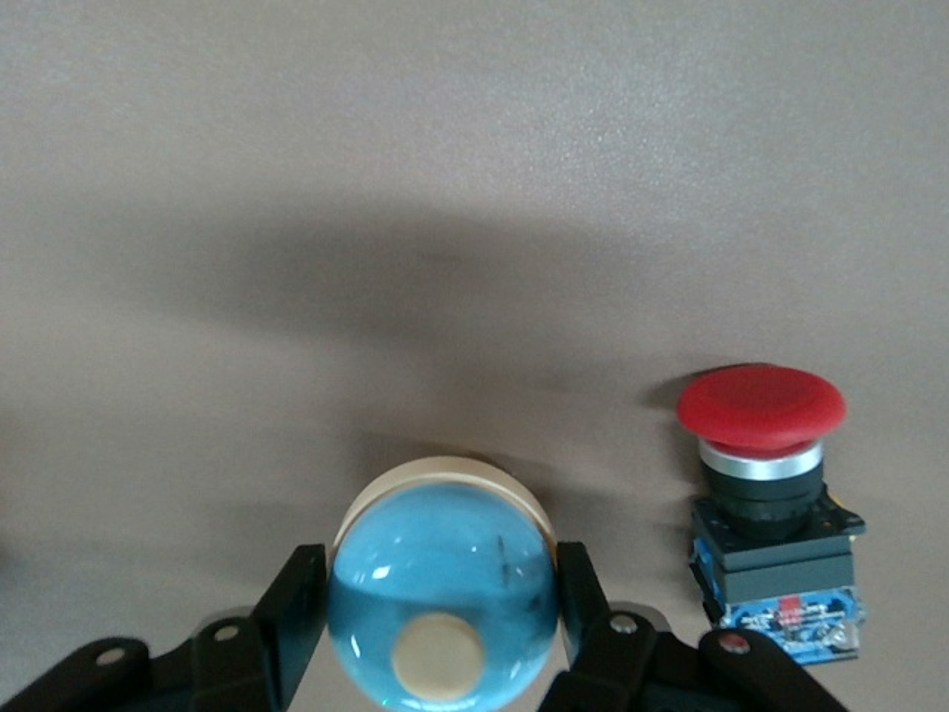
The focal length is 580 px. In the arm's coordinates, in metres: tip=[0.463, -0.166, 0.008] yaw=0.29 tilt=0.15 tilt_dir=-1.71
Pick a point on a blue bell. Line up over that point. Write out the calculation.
Blue bell: pixel (441, 595)
Where the gripper would land: (440, 567)
Error right in the image: about 0.004 m
Error up in the image: about 0.014 m (as if seen from straight overhead; perspective puts the point's pixel below the landing spot)
Image right, in the arm's axes = (cos(yaw), sin(yaw)) = (cos(0.29), sin(0.29)) = (0.958, 0.286)
Image up, in the arm's axes = (-sin(yaw), cos(yaw)) = (-0.286, 0.958)
Move = error right * image right + error up * image up = 0.004 * (0.958, 0.286) + 0.014 * (-0.286, 0.958) = (0.000, 0.015) m
Goal = tip + move = (0.463, -0.166) + (0.000, 0.015) = (0.463, -0.151) m
Length of the move = sqrt(0.000^2 + 0.015^2) = 0.015 m
Already lined up (within 0.02 m)? 0.015 < 0.02, so yes
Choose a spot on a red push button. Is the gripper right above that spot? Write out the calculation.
Red push button: pixel (762, 488)
Where the gripper would land: (440, 567)
Error right in the image: about 0.080 m
Error up in the image: about 0.035 m
Image right, in the arm's axes = (cos(yaw), sin(yaw)) = (cos(0.29), sin(0.29)) = (0.958, 0.286)
Image up, in the arm's axes = (-sin(yaw), cos(yaw)) = (-0.286, 0.958)
Move = error right * image right + error up * image up = 0.080 * (0.958, 0.286) + 0.035 * (-0.286, 0.958) = (0.067, 0.056) m
Goal = tip + move = (0.463, -0.166) + (0.067, 0.056) = (0.530, -0.110) m
Length of the move = sqrt(0.067^2 + 0.056^2) = 0.087 m
Lined up (within 0.02 m)? 0.087 >= 0.02, so no
